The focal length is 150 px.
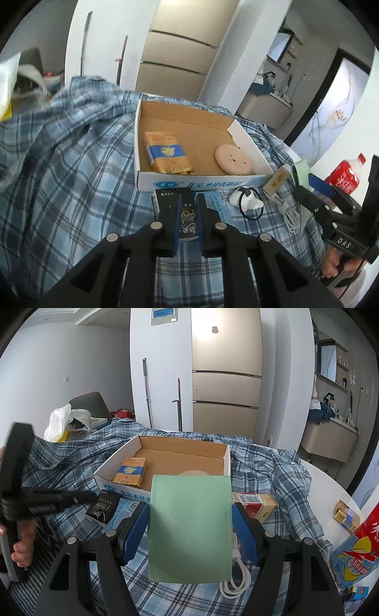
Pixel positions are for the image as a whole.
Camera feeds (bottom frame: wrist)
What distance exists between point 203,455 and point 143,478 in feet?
0.504

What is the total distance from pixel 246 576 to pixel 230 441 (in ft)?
1.196

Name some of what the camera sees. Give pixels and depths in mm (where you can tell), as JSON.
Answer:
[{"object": "small gold pack", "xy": [347, 516]}, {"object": "white cable", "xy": [237, 575]}, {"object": "black pack", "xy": [101, 504], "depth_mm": 201}, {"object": "red-and-gold pack", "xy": [255, 504], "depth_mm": 158}, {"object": "box", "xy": [227, 460], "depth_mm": 283}, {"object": "folded green soft sheet", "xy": [190, 533], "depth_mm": 103}]

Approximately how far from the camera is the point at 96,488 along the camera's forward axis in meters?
0.262

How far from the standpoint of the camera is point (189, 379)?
4.593ft

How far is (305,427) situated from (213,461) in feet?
4.206

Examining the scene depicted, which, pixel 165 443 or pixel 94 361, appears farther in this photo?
pixel 94 361

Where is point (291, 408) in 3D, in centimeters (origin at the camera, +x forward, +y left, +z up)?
(90.8, -84.8, 47.6)

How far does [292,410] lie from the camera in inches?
36.11

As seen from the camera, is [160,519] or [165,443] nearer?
[160,519]

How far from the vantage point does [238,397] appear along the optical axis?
0.949 m

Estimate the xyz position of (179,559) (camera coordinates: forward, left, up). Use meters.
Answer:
(0.092, 0.007, -0.069)

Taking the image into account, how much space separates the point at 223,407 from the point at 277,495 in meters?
0.946

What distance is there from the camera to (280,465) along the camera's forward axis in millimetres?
266

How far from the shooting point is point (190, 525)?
10.6 centimetres

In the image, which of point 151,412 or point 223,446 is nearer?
point 223,446

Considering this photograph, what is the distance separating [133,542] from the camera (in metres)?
0.073

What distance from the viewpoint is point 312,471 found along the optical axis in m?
0.307
